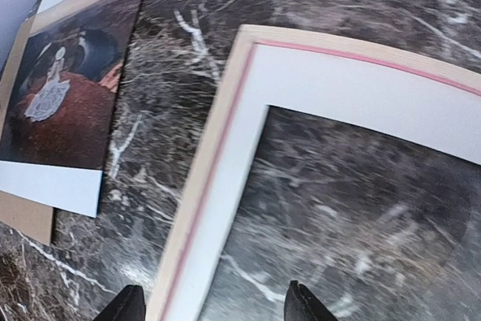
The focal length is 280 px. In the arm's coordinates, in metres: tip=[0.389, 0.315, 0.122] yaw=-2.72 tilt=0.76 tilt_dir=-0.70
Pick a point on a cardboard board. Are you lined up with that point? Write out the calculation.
Cardboard board: pixel (31, 218)
Going straight down, the gripper lands at: (272, 259)
Offset right in the image ≈ -0.309 m
Offset up in the image ≈ 0.022 m
Image right, in the arm's axes = (cos(yaw), sin(yaw)) = (cos(-2.72), sin(-2.72)) = (-0.912, -0.409)
Image up, in the arm's axes = (-sin(yaw), cos(yaw)) = (0.409, -0.912)
Move = offset right × image right + offset up × image up = -0.309 × (-0.912, -0.409) + 0.022 × (0.409, -0.912) = (0.291, 0.106) m
Target = tip + move = (0.389, 0.315) + (0.291, 0.106) = (0.680, 0.421) m
Length of the move = √(0.291² + 0.106²) = 0.310 m
Lined up (within 0.02 m)? 0.310 ≥ 0.02, so no
